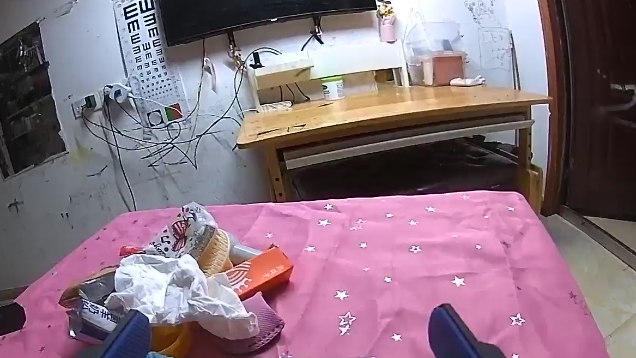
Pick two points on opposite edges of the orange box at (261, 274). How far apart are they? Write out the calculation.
Real size ~ 2.7 cm
Edges: (253, 258), (269, 289)
Apparent size = sqrt((269 - 253)**2 + (289 - 258)**2) = 35 px
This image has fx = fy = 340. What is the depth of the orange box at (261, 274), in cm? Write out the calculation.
Distance = focal length * real size / apparent size = 340 * 2.7 / 35 = 26.2 cm
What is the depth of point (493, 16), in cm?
135.2
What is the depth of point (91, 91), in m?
1.361
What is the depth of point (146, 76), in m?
1.367
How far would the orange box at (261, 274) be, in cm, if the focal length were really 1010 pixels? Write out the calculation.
Distance = focal length * real size / apparent size = 1010 * 2.7 / 35 = 77.9 cm
